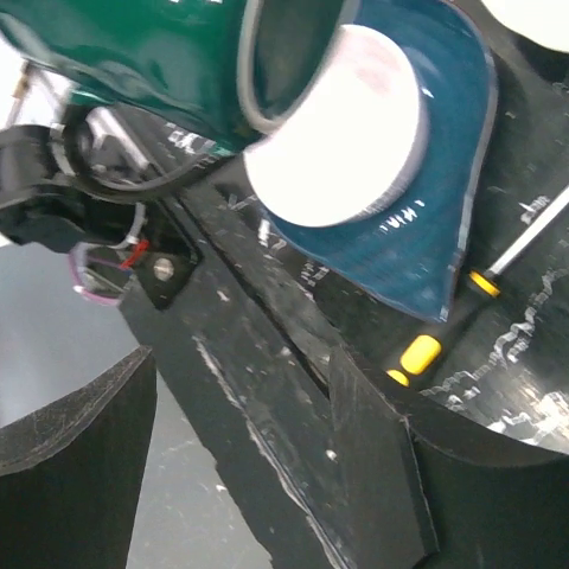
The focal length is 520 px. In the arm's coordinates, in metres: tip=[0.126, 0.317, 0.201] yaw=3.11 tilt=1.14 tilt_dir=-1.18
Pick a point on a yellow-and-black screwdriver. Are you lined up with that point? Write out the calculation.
Yellow-and-black screwdriver: pixel (414, 360)
Where the gripper would land if lowered vertically: (463, 349)
Gap right in the picture ~ -0.019 m
Gap up in the picture ~ -0.006 m
Picture right, in the arm's axes = (cos(yaw), sin(yaw)) = (cos(3.11), sin(3.11)) = (-1.000, 0.032)
Picture up, in the arm's axes = (-sin(yaw), cos(yaw)) = (-0.032, -1.000)
Move = gap right * picture right + gap up * picture up = -0.019 * (-1.000, 0.032) + (-0.006) * (-0.032, -1.000) = (0.019, 0.005) m
New position = tip + move = (0.126, 0.317) + (0.019, 0.005) = (0.145, 0.322) m
Length of the move = sqrt(0.019**2 + 0.005**2) = 0.01965 m
Lined up (within 0.02 m)? 0.01965 < 0.02, so yes
